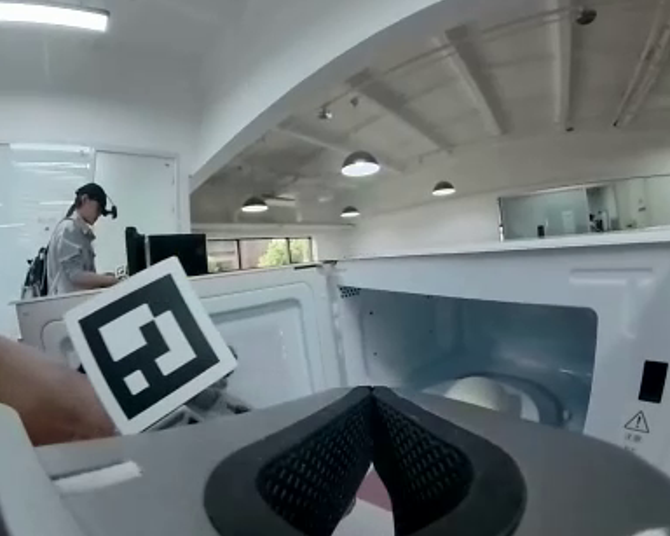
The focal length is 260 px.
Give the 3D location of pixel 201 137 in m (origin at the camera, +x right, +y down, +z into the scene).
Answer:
(-1.612, -1.505, 2.796)

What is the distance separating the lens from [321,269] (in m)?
0.338

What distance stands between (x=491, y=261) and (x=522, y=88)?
476.7 centimetres

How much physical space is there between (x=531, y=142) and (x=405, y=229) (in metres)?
3.098

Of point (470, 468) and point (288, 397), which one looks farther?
point (288, 397)

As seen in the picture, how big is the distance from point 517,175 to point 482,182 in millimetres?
707

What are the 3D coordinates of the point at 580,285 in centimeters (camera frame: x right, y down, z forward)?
(12.1, 1.1, 9.9)

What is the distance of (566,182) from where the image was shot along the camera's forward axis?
11.712 feet

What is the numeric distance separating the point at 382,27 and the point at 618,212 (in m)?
5.183

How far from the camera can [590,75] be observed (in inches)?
85.14

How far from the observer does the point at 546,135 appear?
3621 millimetres

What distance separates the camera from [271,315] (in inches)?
12.25

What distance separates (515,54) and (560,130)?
214.3cm

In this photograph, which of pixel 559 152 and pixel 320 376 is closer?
pixel 320 376

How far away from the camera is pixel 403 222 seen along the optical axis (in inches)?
210.71

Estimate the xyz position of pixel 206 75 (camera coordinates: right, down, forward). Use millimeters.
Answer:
(-1670, -2329, 2709)

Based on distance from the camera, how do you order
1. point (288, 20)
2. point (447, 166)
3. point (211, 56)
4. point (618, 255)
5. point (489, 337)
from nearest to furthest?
point (618, 255) < point (489, 337) < point (288, 20) < point (211, 56) < point (447, 166)

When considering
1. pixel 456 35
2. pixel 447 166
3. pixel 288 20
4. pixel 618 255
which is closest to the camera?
pixel 618 255

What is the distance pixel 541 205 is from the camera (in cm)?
407.8

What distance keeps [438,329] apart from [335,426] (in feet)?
1.374

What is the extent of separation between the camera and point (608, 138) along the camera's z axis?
285.9cm

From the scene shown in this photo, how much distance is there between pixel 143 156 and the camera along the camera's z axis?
255.6 centimetres

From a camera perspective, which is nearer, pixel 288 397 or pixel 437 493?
pixel 437 493
